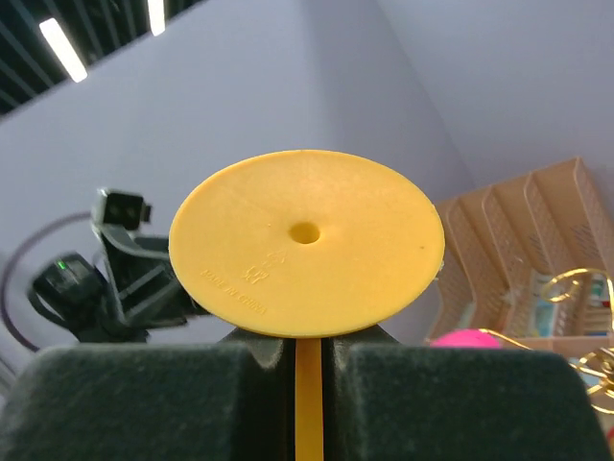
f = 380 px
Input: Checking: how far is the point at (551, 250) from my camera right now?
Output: ~69.8 centimeters
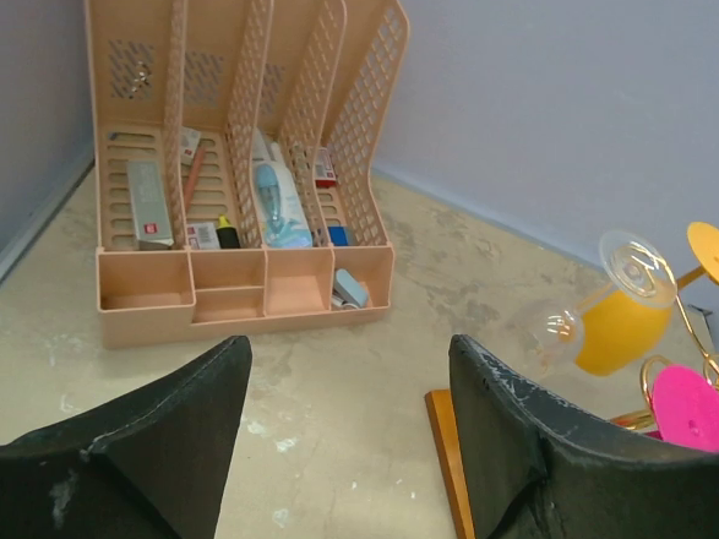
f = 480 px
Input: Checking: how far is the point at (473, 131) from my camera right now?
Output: ~73.5 centimeters
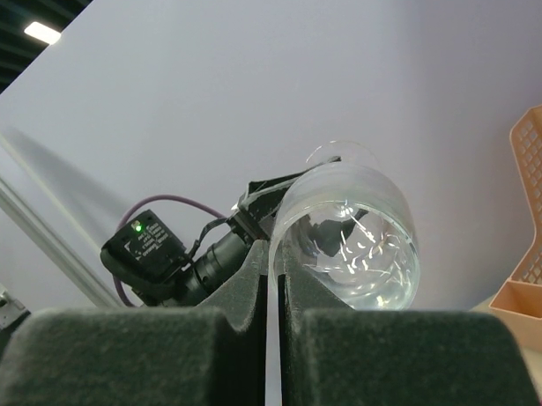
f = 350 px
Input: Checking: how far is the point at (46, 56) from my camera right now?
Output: ~68.0 centimeters
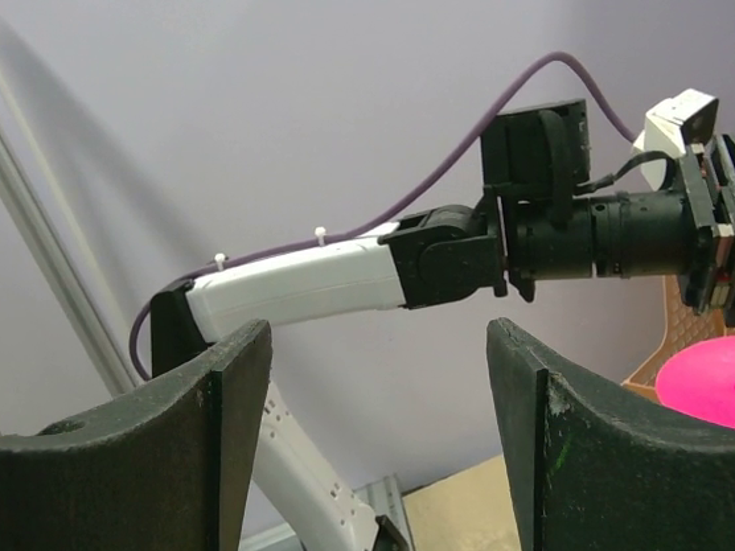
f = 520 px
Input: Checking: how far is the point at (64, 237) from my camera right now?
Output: ~72.2 centimeters
